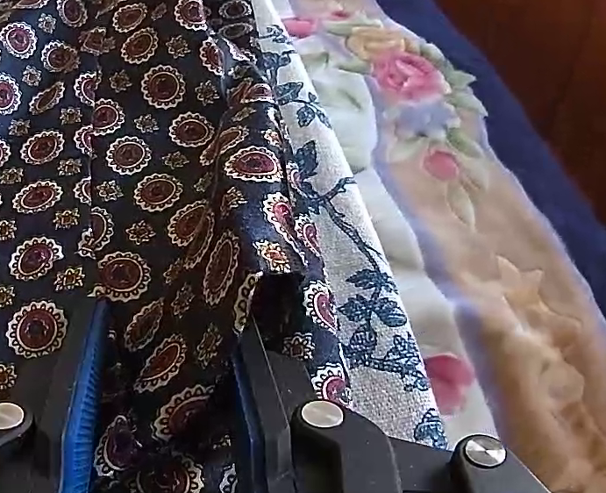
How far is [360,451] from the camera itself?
73 millimetres

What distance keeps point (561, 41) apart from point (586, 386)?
91.2cm

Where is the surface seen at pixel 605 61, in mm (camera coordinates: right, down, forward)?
(653, -342, 962)

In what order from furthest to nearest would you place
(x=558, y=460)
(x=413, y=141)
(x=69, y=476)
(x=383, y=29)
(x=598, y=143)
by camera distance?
(x=598, y=143) → (x=383, y=29) → (x=413, y=141) → (x=558, y=460) → (x=69, y=476)

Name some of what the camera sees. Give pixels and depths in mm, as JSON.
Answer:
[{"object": "bed", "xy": [514, 262], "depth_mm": 517}]

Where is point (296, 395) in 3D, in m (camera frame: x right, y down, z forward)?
(0.000, 0.024, 0.086)

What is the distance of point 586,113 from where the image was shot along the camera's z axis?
1049 millimetres

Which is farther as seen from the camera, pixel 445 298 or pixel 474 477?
pixel 445 298

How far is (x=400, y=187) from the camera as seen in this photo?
57.4cm

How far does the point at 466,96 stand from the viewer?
2.341 feet

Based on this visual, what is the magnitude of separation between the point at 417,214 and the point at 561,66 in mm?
816

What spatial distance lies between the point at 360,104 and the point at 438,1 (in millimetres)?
1161

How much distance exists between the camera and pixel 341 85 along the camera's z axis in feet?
2.279

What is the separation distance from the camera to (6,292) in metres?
0.133

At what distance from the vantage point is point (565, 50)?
1.078 meters

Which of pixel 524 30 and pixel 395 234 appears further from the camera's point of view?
pixel 524 30

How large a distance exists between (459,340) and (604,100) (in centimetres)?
81.9

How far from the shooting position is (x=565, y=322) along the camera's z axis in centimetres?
48.1
